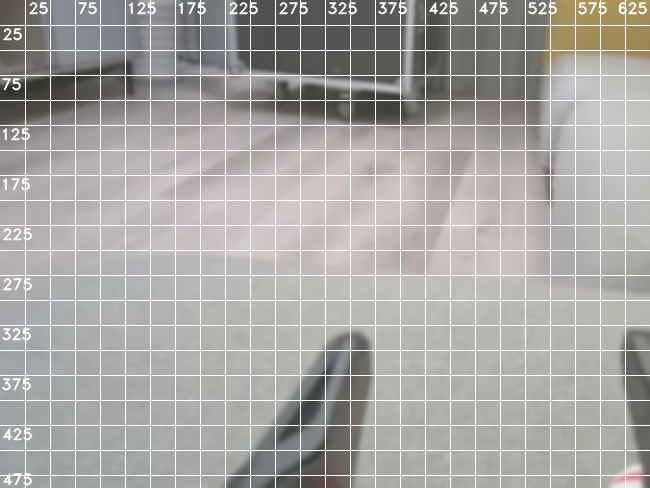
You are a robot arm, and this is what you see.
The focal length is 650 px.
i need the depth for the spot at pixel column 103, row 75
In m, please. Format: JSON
{"answer_m": 3.25}
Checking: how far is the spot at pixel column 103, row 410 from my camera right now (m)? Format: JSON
{"answer_m": 0.31}
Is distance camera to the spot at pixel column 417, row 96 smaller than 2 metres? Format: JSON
{"answer": false}
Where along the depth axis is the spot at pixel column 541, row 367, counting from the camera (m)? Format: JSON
{"answer_m": 0.32}
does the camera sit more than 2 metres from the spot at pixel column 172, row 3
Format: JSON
{"answer": true}
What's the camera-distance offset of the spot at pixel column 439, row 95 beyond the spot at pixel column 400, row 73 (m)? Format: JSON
{"answer_m": 0.80}
